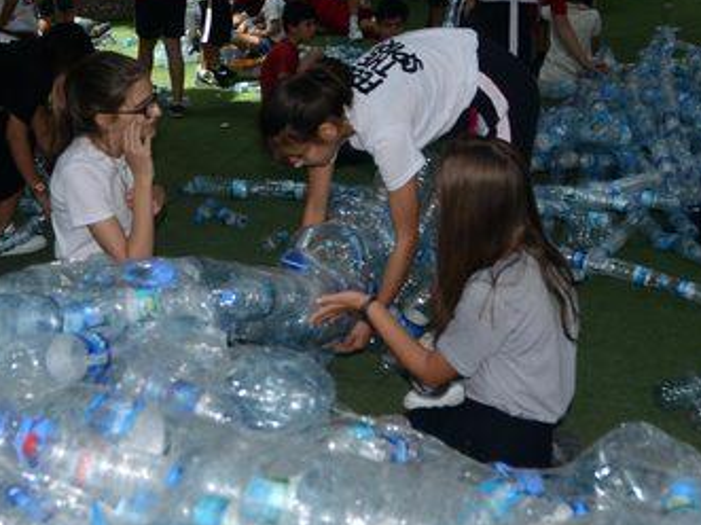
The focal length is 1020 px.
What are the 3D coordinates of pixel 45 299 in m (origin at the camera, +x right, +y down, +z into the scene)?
(-0.95, 0.11, 3.11)

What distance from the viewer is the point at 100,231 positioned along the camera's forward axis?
3569 mm

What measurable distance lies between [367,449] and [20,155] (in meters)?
3.64

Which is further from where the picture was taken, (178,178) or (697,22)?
(697,22)

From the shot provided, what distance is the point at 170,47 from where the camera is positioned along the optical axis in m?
8.61

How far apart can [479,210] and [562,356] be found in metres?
0.55

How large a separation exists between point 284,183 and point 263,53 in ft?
15.5

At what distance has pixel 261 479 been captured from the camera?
2.32 metres

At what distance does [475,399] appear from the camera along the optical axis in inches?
121

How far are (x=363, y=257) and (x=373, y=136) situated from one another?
1.03m

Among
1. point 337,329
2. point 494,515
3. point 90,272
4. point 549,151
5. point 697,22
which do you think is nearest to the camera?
point 494,515

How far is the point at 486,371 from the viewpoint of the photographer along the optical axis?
3.00 meters

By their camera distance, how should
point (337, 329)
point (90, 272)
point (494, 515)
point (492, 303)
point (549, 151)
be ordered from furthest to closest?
point (549, 151) > point (337, 329) > point (90, 272) > point (492, 303) > point (494, 515)

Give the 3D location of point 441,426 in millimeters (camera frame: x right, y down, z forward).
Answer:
(292, 529, 3286)

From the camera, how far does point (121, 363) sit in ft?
9.61

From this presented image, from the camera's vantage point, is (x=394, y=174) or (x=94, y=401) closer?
(x=94, y=401)

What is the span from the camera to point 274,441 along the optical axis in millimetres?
2460

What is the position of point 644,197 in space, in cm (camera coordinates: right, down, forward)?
(154, -33, 549)

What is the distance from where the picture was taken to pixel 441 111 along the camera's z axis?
382cm

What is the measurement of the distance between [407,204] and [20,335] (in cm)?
136

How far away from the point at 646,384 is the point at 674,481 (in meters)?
1.80

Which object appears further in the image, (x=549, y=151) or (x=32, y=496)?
(x=549, y=151)

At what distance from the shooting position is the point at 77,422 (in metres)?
2.41
